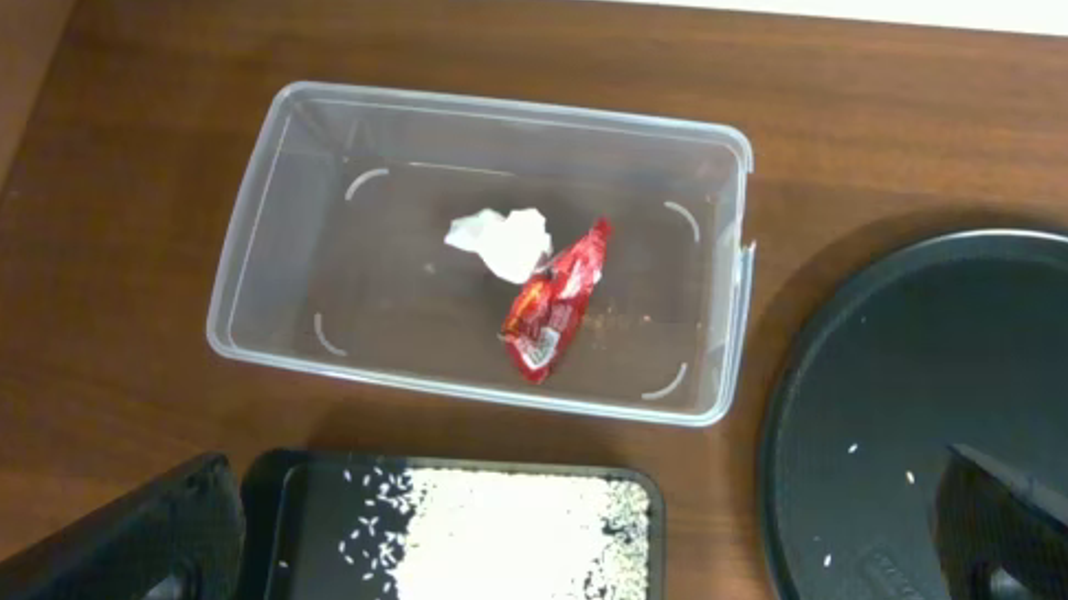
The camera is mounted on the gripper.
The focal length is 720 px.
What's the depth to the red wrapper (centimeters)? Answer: 48.8 centimeters
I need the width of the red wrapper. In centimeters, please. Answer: 4.4 centimeters
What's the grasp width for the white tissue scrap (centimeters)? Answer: 5.9 centimeters
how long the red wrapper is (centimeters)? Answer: 9.9 centimeters
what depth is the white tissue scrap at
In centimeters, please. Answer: 49.8 centimeters
